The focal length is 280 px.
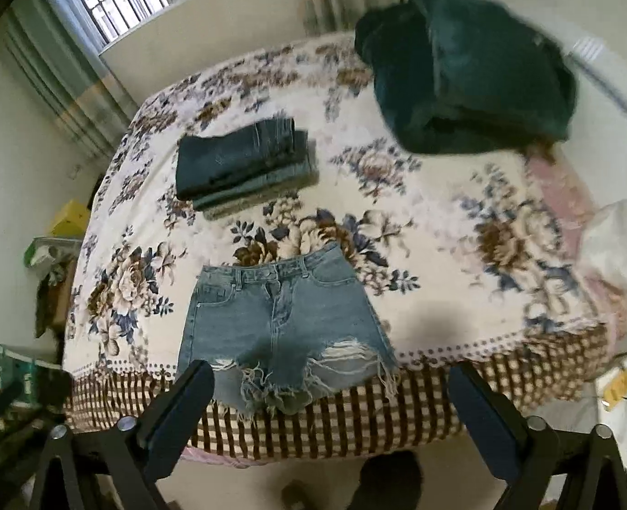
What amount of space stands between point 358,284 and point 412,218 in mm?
204

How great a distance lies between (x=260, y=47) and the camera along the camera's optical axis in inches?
53.88

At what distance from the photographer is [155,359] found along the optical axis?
1.854 ft

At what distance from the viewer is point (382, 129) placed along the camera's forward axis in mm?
759

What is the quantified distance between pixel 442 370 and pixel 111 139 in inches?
93.25

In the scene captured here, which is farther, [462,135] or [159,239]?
[159,239]

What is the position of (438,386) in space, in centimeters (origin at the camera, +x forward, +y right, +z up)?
(44.2, 23.0, -24.0)

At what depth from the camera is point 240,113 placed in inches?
36.67

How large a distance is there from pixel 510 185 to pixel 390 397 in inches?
24.50

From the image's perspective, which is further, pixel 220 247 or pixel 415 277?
pixel 220 247

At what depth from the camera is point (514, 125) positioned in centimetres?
52.1

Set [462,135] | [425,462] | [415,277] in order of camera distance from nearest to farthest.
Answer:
1. [415,277]
2. [462,135]
3. [425,462]

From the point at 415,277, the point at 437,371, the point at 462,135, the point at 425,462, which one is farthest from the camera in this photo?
the point at 425,462

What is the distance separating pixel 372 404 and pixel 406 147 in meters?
0.625

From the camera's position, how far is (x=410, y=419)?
0.427 m

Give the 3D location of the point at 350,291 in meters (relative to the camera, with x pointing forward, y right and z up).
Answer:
(0.556, 0.074, -0.073)

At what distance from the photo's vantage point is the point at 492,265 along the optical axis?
0.524 metres

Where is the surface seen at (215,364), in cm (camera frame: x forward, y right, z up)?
(52.7, -20.8, -22.2)

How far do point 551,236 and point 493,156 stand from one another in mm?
287

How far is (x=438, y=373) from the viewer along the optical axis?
45.2 centimetres

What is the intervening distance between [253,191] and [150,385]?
52.7 cm

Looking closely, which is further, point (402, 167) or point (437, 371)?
point (402, 167)

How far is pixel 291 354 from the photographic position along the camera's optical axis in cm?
51.3
